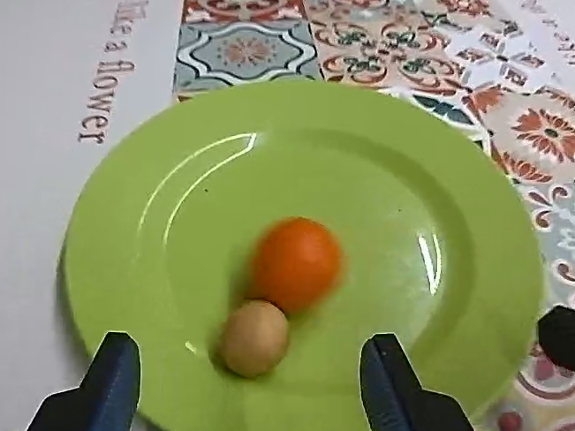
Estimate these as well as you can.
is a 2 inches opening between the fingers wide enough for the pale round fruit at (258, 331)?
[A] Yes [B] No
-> A
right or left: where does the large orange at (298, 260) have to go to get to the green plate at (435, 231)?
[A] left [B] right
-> B
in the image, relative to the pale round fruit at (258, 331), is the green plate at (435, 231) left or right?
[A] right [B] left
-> A
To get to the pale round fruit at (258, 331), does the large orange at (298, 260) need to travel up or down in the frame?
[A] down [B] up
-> A
